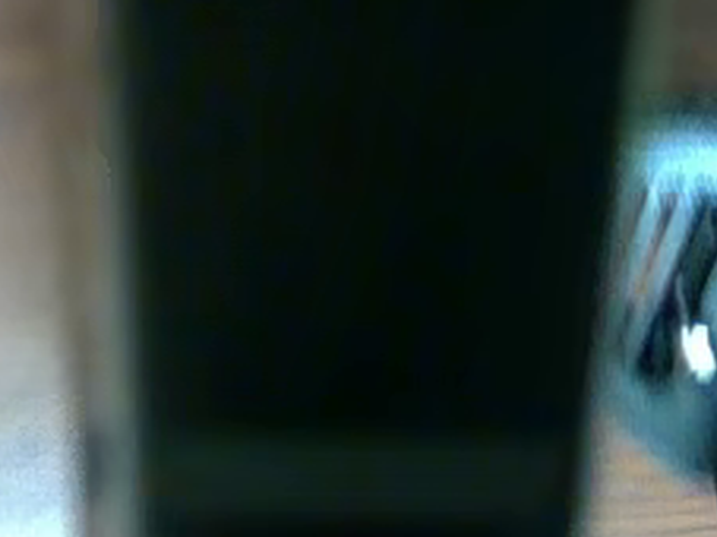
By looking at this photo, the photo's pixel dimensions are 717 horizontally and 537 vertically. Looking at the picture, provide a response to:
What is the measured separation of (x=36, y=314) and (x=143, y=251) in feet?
0.09

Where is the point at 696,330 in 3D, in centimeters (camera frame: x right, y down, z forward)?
(5.9, 1.1, 18.3)

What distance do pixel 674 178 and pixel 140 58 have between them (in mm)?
124

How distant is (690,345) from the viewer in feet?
0.60

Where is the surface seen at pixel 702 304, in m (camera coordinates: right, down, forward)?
(0.060, 0.007, 0.182)

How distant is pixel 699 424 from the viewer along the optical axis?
183 millimetres

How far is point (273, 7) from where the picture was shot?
24.2 centimetres

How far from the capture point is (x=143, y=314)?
0.24m

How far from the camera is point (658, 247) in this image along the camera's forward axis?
7.27 inches

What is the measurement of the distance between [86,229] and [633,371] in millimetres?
126

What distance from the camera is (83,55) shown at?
23.7 centimetres

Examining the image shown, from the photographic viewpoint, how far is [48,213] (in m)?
0.23

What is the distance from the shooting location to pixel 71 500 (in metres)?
0.23

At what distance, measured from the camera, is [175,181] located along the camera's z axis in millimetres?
237

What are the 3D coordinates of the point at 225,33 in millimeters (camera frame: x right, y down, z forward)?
(-31, -54, 240)

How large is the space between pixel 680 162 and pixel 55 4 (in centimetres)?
14.3
